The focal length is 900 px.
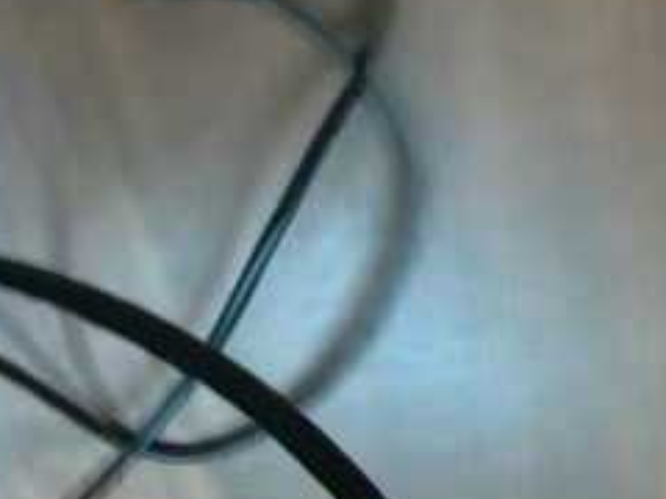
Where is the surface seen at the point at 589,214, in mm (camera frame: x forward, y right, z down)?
(266, 77, -10)

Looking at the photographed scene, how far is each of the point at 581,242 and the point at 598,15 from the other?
66 millimetres

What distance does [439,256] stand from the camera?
0.863 ft

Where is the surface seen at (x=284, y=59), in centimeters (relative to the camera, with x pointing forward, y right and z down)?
(24.6, -1.2, -4.9)

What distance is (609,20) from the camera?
25.4 cm

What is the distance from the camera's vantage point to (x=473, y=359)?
0.272 m

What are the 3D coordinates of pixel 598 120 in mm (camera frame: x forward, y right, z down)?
(260, 78, -38)

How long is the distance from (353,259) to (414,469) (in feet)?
0.233

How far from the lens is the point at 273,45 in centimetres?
24.5

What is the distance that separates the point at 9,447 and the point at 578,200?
177 millimetres

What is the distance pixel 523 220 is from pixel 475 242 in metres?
0.016

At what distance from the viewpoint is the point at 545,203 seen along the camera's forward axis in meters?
0.264

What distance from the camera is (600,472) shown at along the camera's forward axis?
0.940ft

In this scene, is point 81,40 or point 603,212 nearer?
point 81,40

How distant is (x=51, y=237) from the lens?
24.9 centimetres

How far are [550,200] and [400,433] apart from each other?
0.276ft

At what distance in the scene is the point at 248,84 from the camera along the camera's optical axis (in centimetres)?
24.6

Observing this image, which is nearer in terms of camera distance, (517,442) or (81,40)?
(81,40)

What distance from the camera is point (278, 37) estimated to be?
24.5 centimetres

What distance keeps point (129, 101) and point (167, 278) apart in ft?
0.156
